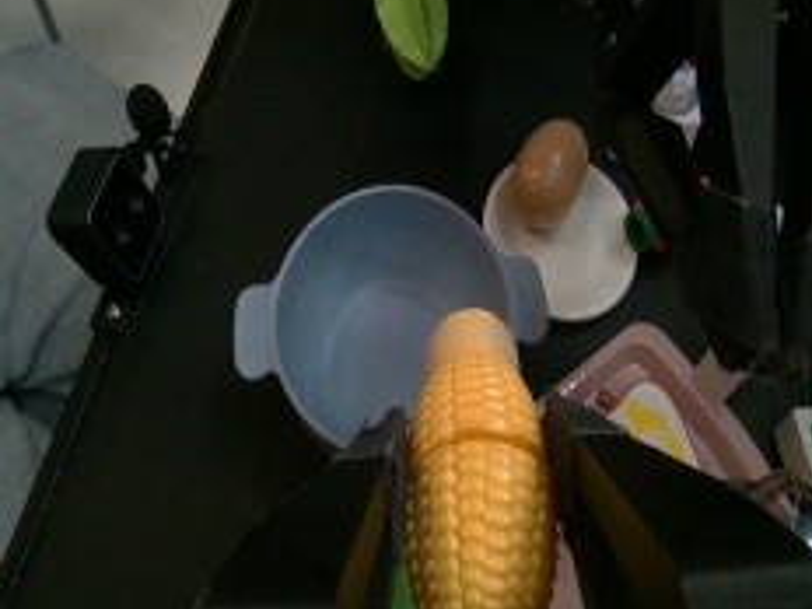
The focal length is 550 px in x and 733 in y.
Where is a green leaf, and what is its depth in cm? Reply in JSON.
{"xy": [414, 15], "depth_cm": 39.5}
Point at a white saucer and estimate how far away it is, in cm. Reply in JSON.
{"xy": [589, 260], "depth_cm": 34.5}
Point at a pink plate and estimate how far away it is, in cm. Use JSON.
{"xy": [687, 379], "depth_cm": 30.8}
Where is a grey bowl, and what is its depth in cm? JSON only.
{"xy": [379, 302], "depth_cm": 32.5}
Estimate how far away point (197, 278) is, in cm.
33.7
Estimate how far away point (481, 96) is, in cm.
40.0
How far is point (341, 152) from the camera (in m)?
0.375
